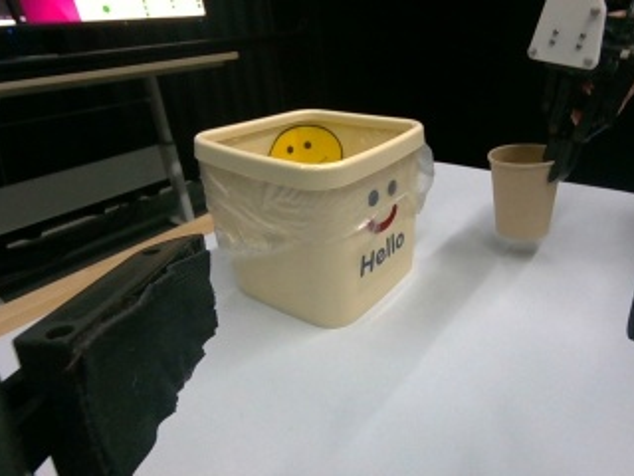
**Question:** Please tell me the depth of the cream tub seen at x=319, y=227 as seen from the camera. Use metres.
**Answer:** 0.323m

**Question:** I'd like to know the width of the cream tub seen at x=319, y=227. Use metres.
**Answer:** 0.192m

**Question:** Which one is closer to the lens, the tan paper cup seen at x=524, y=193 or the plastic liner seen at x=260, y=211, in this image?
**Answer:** the plastic liner

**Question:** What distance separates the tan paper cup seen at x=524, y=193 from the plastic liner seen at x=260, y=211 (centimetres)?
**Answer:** 24.2cm

